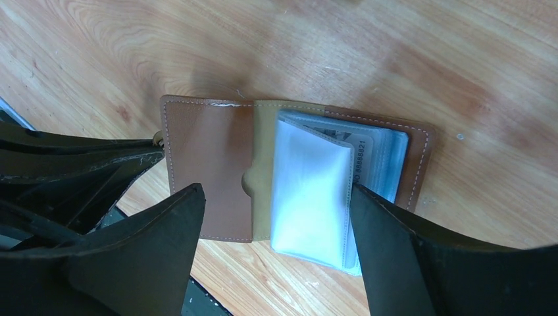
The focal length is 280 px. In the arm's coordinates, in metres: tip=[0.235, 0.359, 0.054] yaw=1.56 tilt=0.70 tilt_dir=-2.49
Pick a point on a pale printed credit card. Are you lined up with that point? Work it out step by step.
Pale printed credit card: at (361, 141)
Spot straight below the gripper: (282, 176)
Offset right in the image ≈ 0.043 m
Offset up in the image ≈ 0.025 m
Image right, in the arm's axes = (cos(yaw), sin(yaw)) = (cos(1.56), sin(1.56)) = (0.011, 1.000)
Image up, in the arm's axes = (-sin(yaw), cos(yaw)) = (-1.000, 0.011)
Move = offset right × image right + offset up × image up = 0.043 × (0.011, 1.000) + 0.025 × (-1.000, 0.011) = (-0.025, 0.043) m
Goal = tip + move = (0.235, 0.359) + (-0.025, 0.043) = (0.210, 0.402) m
Length of the move = √((-0.025)² + 0.043²) = 0.050 m
Lined up (within 0.02 m)? 0.050 ≥ 0.02, so no
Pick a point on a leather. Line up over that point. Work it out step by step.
Leather: at (218, 131)
Spot straight below the gripper: (282, 176)
Offset right in the image ≈ -0.039 m
Offset up in the image ≈ 0.025 m
Image right, in the arm's axes = (cos(yaw), sin(yaw)) = (cos(1.56), sin(1.56)) = (0.011, 1.000)
Image up, in the arm's axes = (-sin(yaw), cos(yaw)) = (-1.000, 0.011)
Move = offset right × image right + offset up × image up = -0.039 × (0.011, 1.000) + 0.025 × (-1.000, 0.011) = (-0.025, -0.039) m
Goal = tip + move = (0.235, 0.359) + (-0.025, -0.039) = (0.210, 0.320) m
Length of the move = √((-0.025)² + (-0.039)²) = 0.046 m
Lined up to begin with (within 0.02 m)? 0.046 ≥ 0.02, so no
